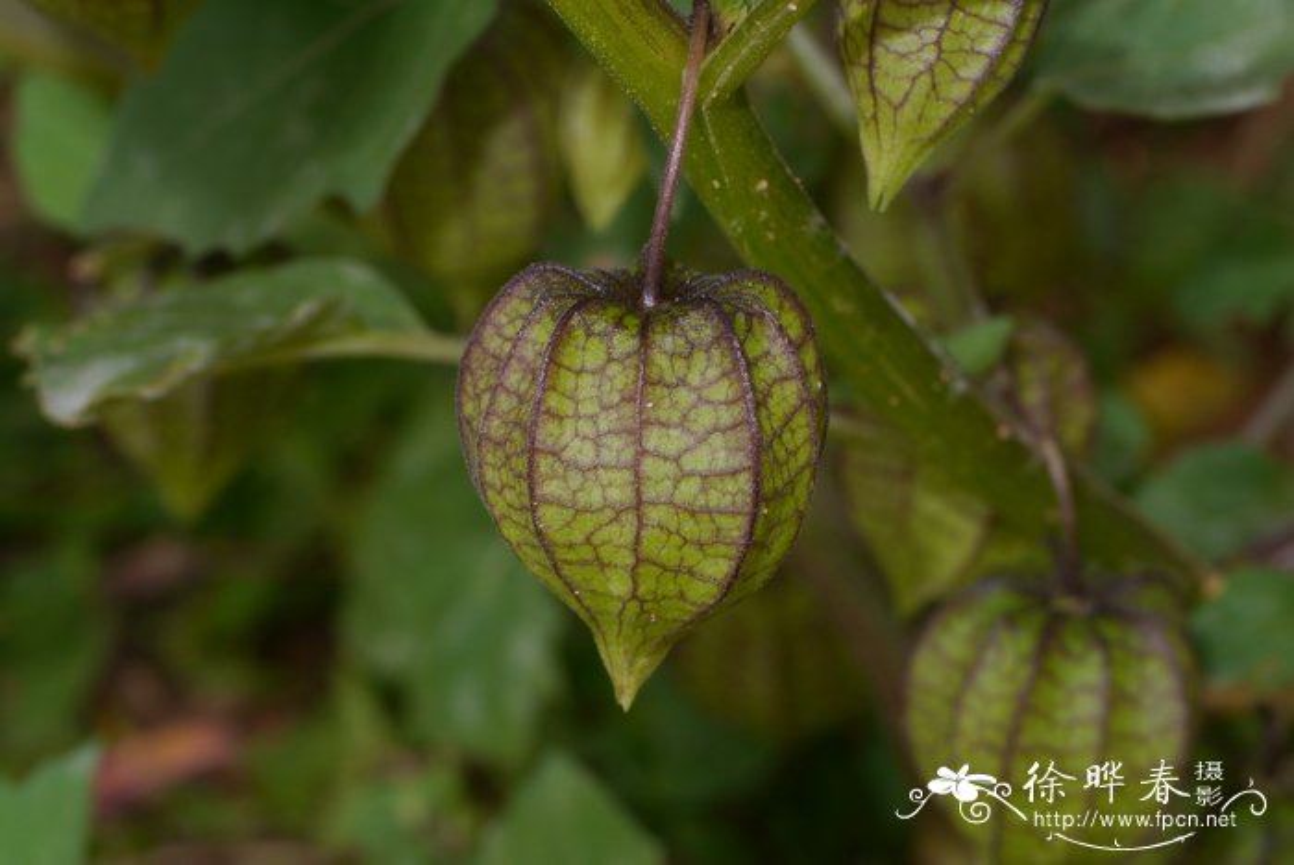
true width of the small green fruit at (644,442) = 26 millimeters
camera range to the small green fruit at (644,442) = 192 millimeters
the broad green leaf at (211,333) camera range = 241 millimeters
